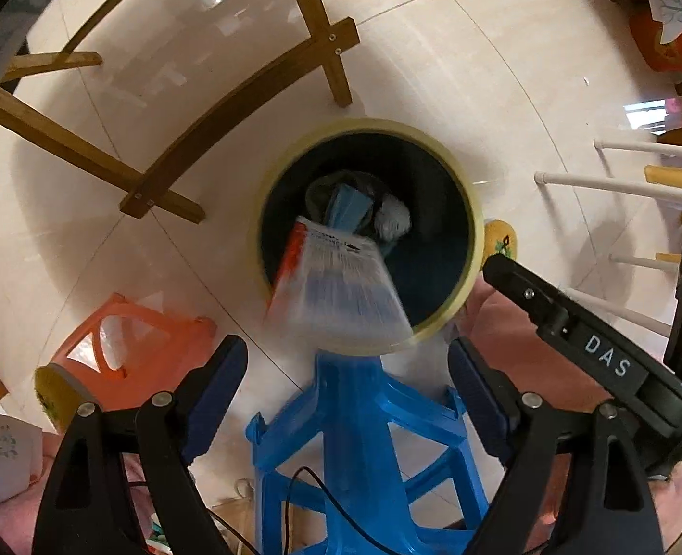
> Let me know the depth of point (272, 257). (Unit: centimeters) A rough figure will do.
Roughly 33 centimeters from the viewpoint.
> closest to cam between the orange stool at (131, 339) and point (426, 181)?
Pretty sure it's point (426, 181).
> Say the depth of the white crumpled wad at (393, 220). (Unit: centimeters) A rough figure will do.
Somewhere near 47 centimeters.
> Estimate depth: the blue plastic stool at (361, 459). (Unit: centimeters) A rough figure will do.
About 34 centimeters from the camera.
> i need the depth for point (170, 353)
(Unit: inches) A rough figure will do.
Somewhere near 19 inches.
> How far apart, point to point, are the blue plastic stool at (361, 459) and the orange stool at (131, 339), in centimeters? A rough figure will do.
It's about 64 centimeters.
